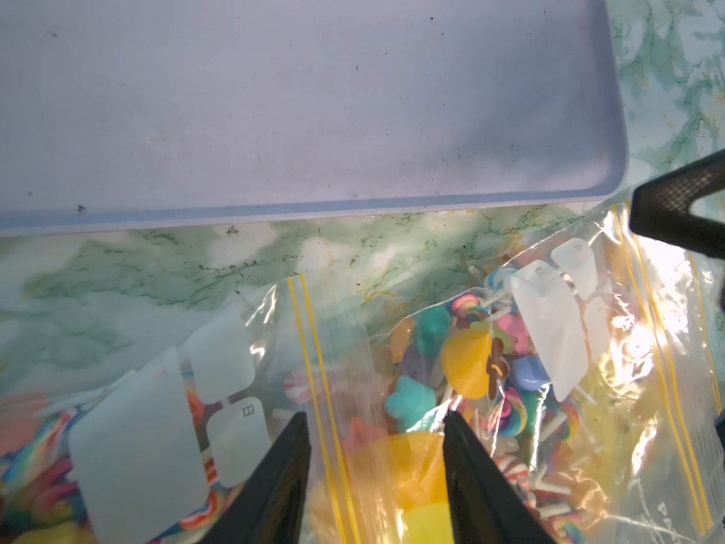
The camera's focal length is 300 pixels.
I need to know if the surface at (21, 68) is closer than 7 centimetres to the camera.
No.
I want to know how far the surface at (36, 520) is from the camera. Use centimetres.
Roughly 10 centimetres.
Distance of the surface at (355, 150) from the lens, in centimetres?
Roughly 16 centimetres.
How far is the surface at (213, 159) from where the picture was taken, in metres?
Roughly 0.14 metres.
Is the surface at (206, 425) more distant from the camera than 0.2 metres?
No.
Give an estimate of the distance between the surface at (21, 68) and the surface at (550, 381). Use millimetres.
Roughly 249 millimetres.
